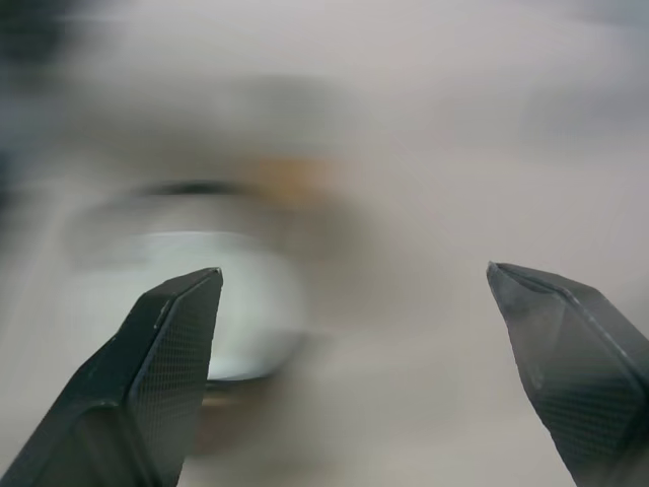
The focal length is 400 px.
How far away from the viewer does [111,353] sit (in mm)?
62

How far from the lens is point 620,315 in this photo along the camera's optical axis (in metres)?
0.068

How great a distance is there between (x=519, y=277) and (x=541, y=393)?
24 mm

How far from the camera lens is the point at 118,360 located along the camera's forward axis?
61 millimetres

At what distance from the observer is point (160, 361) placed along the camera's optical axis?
0.213ft

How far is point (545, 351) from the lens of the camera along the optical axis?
0.077 m

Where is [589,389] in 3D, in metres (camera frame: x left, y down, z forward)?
(-0.045, 0.024, 0.066)

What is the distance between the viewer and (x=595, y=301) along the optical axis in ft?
0.230

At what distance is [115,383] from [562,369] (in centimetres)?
7.6

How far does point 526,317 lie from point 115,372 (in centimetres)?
7.8

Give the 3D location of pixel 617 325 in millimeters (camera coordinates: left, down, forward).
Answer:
(-49, 14, 65)

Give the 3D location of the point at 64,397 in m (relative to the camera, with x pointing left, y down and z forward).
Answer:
(0.037, 0.022, 0.057)

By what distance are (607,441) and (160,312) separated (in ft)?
0.251

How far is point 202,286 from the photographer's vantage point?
8.7 centimetres

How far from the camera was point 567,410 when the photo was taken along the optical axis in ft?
0.234

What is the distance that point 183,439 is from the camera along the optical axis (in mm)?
72
